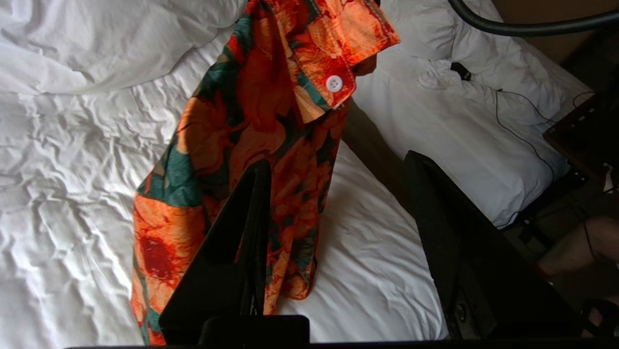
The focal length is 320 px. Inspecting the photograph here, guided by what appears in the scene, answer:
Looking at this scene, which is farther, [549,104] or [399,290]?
[549,104]

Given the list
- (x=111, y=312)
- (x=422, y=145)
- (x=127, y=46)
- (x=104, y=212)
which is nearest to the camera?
(x=111, y=312)

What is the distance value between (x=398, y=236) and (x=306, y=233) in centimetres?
35.8

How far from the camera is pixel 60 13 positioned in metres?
0.73

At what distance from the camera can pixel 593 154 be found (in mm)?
949

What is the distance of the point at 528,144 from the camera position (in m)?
1.21

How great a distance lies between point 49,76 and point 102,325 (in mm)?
616

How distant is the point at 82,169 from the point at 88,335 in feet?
1.22

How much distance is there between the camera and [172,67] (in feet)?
3.21

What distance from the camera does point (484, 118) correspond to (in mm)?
1261

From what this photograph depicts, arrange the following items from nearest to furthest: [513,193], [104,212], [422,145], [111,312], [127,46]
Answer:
[111,312]
[104,212]
[127,46]
[513,193]
[422,145]

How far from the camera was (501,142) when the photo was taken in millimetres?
1201

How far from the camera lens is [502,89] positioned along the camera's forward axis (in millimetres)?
1338

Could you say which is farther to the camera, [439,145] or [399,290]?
[439,145]

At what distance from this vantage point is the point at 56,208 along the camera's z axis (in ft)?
2.15

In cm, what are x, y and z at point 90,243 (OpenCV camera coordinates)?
(-44.9, 14.0, 63.4)

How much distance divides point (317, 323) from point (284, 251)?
26.0cm

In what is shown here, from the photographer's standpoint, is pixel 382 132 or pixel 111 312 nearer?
pixel 111 312

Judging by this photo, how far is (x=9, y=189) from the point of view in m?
0.65

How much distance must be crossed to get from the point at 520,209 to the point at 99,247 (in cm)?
136.0

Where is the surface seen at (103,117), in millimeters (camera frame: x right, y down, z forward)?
(-542, -151, 822)

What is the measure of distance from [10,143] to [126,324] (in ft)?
1.68

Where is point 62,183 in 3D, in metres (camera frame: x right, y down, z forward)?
(-0.551, 0.020, 0.692)
